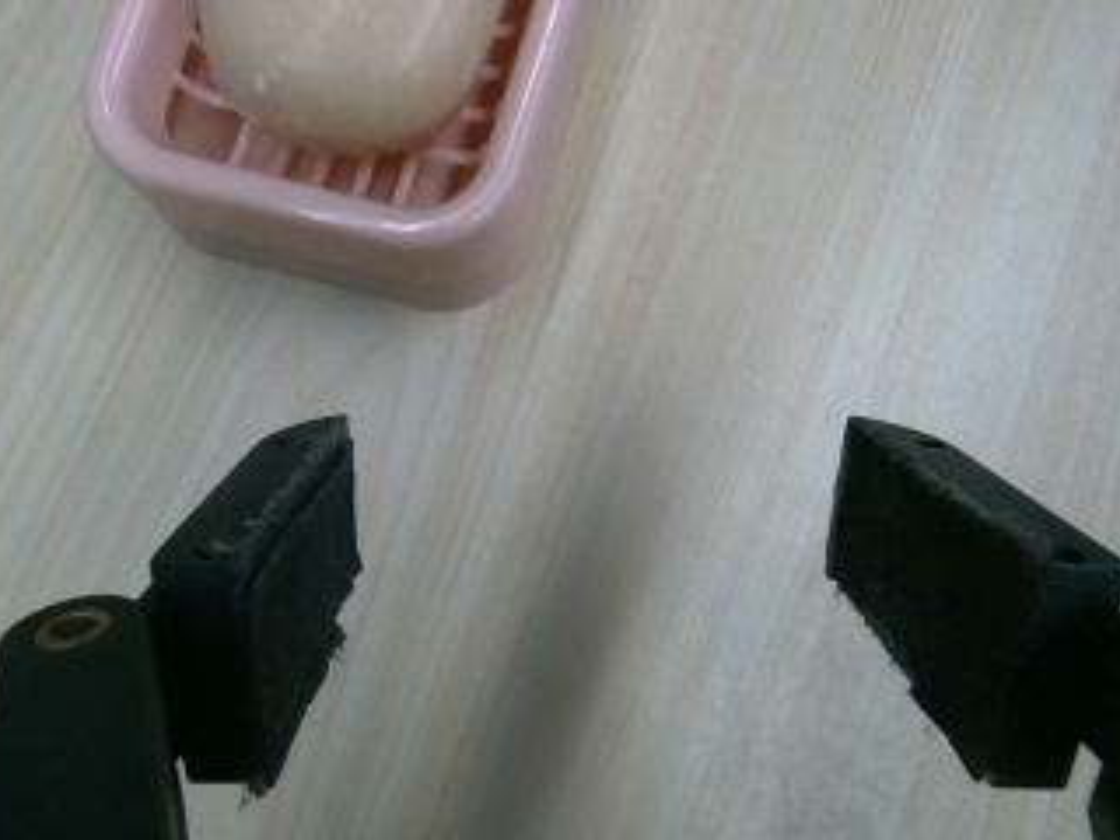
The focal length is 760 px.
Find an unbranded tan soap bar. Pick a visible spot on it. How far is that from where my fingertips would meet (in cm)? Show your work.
Where the fingertips would meet: at (597, 463), depth ~ 11.2 cm
Unbranded tan soap bar: at (344, 71), depth ~ 13.1 cm
Ahead = object depth - fingertip depth = 13.1 - 11.2 = 1.9 cm
Right of the fingertips ~ -4.2 cm
Down from the fingertips ~ -6.7 cm
Straight-line distance = sqrt(ahead**2 + right**2 + down**2) = sqrt(1.9**2 + (-4.2)**2 + (-6.7)**2) = 8.1 cm
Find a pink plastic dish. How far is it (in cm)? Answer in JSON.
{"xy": [407, 225], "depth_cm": 13.4}
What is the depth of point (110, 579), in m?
0.157
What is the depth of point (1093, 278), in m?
0.165
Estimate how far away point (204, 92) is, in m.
0.155
